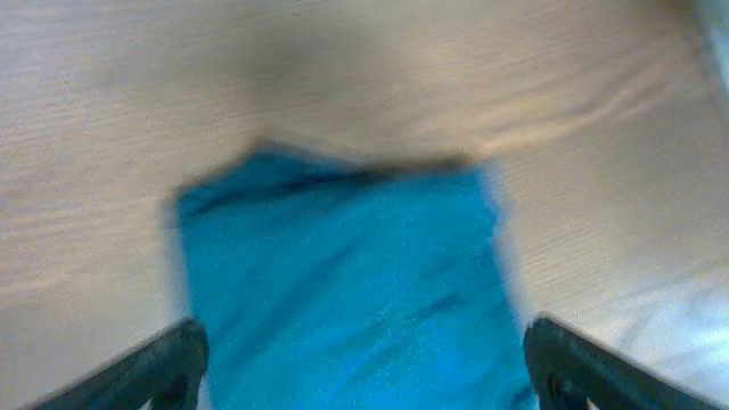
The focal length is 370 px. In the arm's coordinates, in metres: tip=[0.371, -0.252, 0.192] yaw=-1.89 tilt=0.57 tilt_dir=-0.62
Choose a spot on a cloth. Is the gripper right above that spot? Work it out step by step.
Cloth: pixel (350, 306)
Going straight down, the gripper lands at: (318, 270)
Error right in the picture ≈ 0.025 m
Error up in the picture ≈ -0.029 m
Picture right, in the arm's axes = (cos(yaw), sin(yaw)) = (cos(-1.89), sin(-1.89)) = (-0.314, -0.949)
Picture up, in the arm's axes = (-sin(yaw), cos(yaw)) = (0.949, -0.314)
Move = error right × picture right + error up × picture up = 0.025 × (-0.314, -0.949) + (-0.029) × (0.949, -0.314) = (-0.035, -0.015) m
New position = tip + move = (0.371, -0.252) + (-0.035, -0.015) = (0.336, -0.267) m
Distance to move = √((-0.035)² + (-0.015)²) = 0.038 m
Lined up (within 0.02 m)? 0.038 ≥ 0.02, so no
